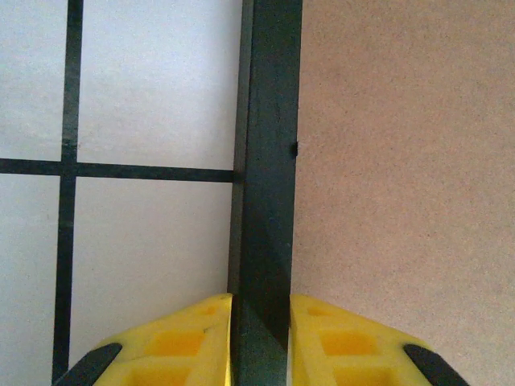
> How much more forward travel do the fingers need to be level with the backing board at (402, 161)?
About 3.8 centimetres.
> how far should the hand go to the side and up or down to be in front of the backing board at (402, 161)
Right by 5.1 centimetres, up by 3.3 centimetres.
